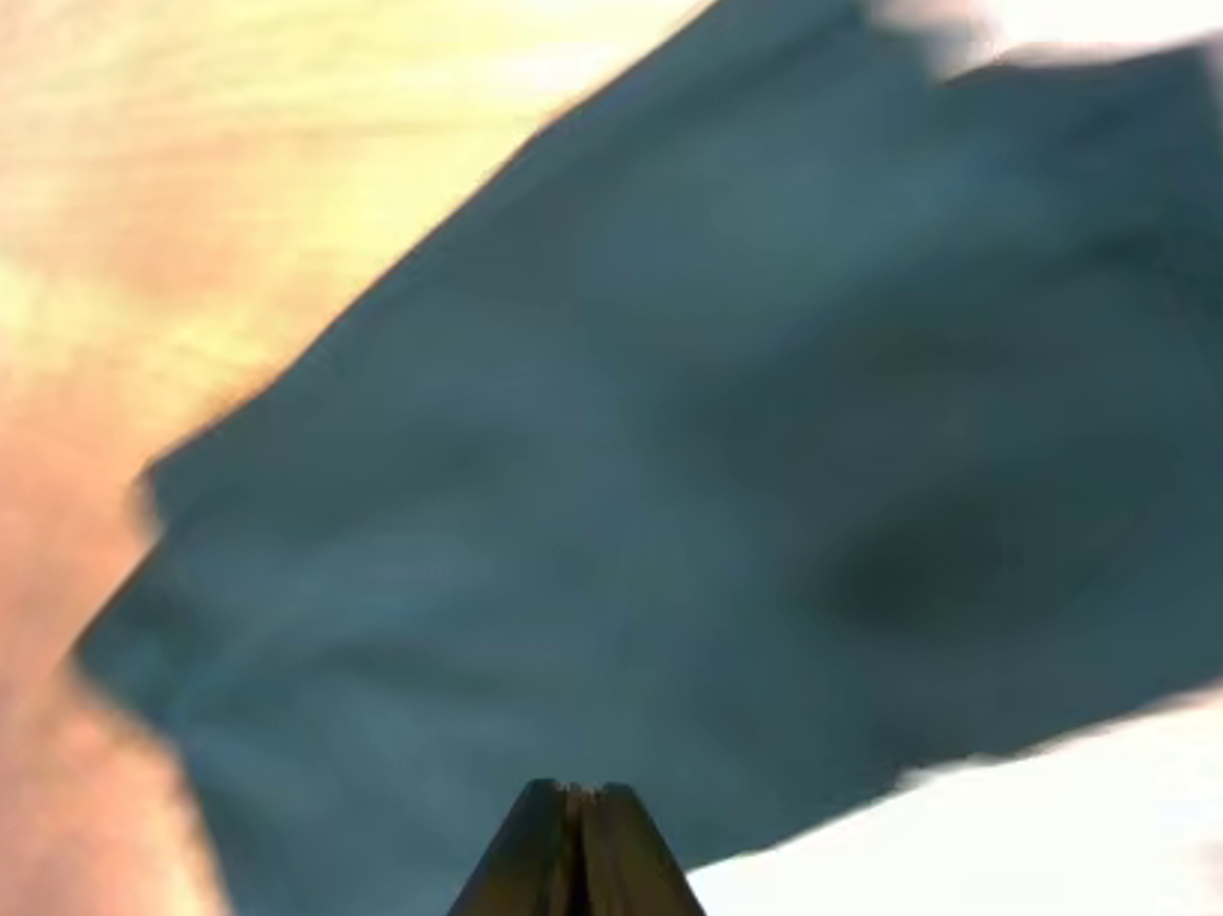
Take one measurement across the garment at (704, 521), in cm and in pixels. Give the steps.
Physical size ≈ 18.9 cm
Edge pixels: (556, 120), (816, 823)
Apparent size = √((816 − 556)² + (823 − 120)²) = 750 px
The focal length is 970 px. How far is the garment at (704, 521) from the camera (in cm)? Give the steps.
Distance = focal length × physical size ÷ apparent size = 970 × 18.9 ÷ 750 = 24.4 cm
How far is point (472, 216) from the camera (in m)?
0.260
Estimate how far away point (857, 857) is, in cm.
24.0
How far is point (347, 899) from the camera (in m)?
0.311
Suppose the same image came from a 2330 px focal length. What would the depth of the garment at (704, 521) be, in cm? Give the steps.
Distance = focal length × physical size ÷ apparent size = 2330 × 18.9 ÷ 750 = 58.7 cm
